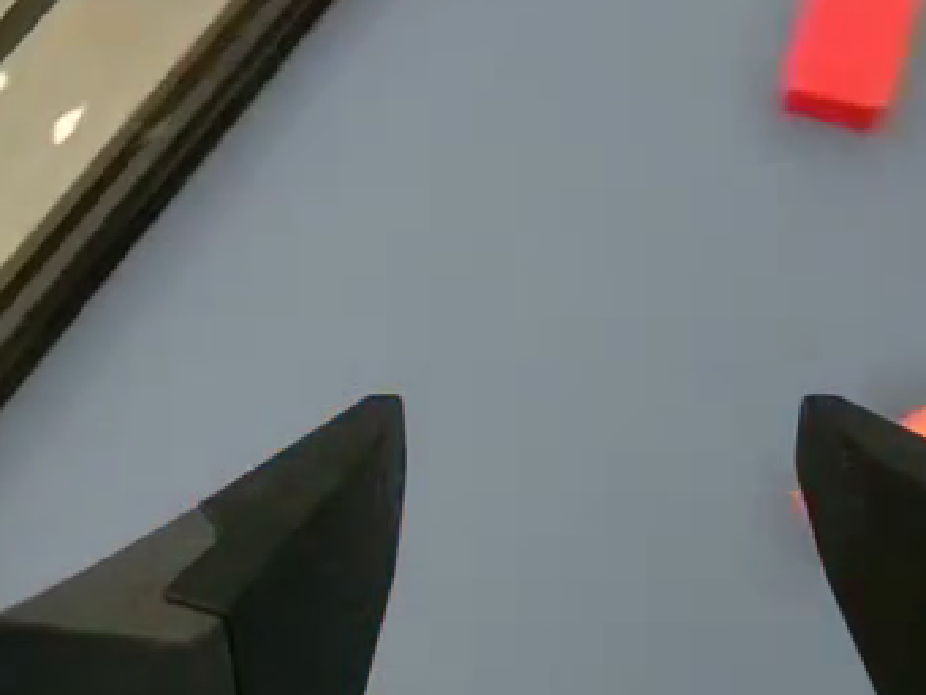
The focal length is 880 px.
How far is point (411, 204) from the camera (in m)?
0.284
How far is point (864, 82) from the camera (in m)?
0.263
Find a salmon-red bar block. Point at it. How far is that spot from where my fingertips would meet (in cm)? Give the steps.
Where the fingertips would meet: pixel (604, 447), depth ≈ 11.0 cm
Salmon-red bar block: pixel (862, 1), depth ≈ 27.2 cm
Ahead = object depth - fingertip depth = 27.2 - 11.0 = 16.2 cm
Right of the fingertips ≈ 9.5 cm
Down from the fingertips ≈ -11.0 cm
Distance = √(ahead² + right² + down²) = √(16.2² + 9.5² + (-11.0)²) = 21.8 cm
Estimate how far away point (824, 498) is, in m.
0.099
